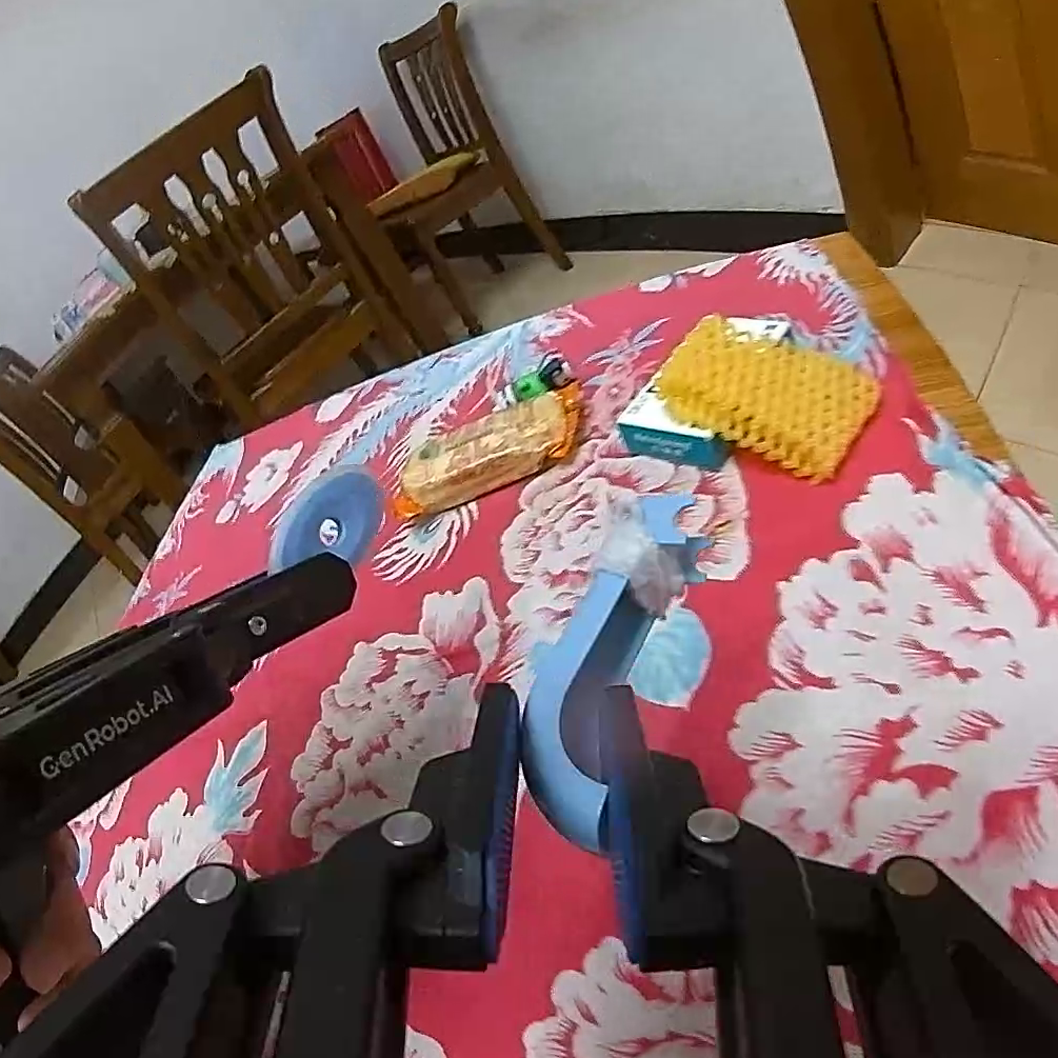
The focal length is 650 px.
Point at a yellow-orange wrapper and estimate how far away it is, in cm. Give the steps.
Position in the image: (507, 446)
Edges: (400, 489), (579, 416)
Span in pixels = √((579 - 400)² + (489 - 416)²) = 193 px
Actual span ≈ 9.7 cm
Distance = focal length · actual span / span in pixels = 650 · 9.7 / 193 = 32.7 cm
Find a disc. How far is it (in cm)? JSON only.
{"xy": [338, 513], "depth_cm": 19.7}
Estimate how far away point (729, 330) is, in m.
0.269
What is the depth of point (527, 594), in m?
0.268
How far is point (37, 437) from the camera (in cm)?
138.4
